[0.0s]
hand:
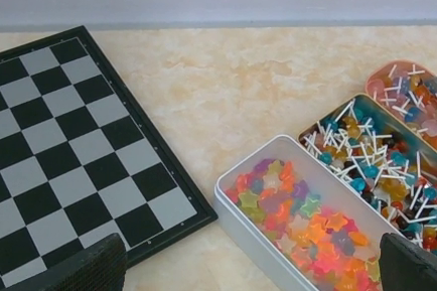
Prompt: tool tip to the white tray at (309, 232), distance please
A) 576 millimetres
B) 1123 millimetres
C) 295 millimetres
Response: C

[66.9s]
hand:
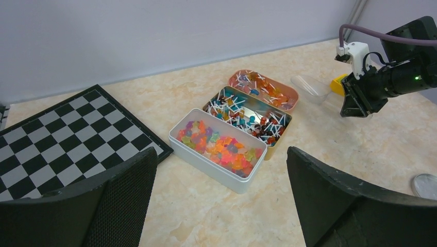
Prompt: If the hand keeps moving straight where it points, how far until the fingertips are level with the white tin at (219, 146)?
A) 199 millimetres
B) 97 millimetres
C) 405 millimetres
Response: A

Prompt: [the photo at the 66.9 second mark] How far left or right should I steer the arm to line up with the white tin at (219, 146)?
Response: left by 4 millimetres

